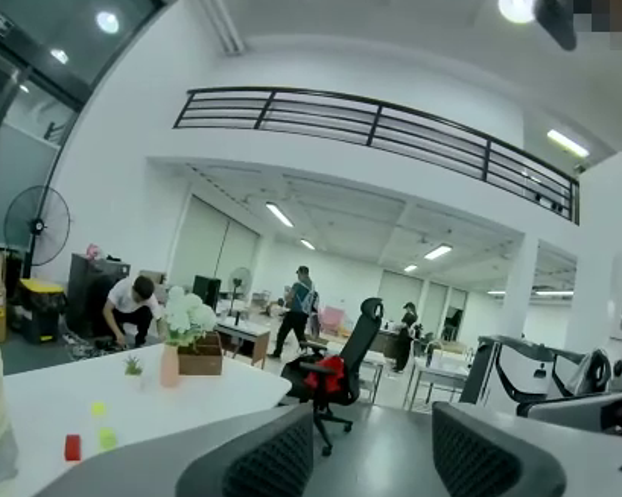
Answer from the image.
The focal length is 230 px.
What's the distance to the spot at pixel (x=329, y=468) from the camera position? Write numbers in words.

One hundred four centimetres

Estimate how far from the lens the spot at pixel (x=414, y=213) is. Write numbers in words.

Three hundred twenty-five centimetres

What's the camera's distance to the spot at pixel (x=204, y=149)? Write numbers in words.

Three hundred five centimetres

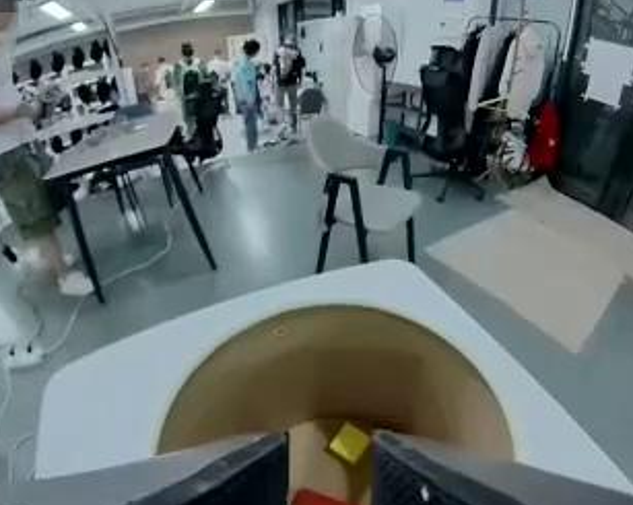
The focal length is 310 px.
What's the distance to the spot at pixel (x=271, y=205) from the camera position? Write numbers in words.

Two hundred fifty centimetres

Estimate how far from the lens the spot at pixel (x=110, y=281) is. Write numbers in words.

One hundred seventy-eight centimetres

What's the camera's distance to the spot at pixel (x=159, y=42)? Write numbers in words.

Four hundred thirty-four centimetres

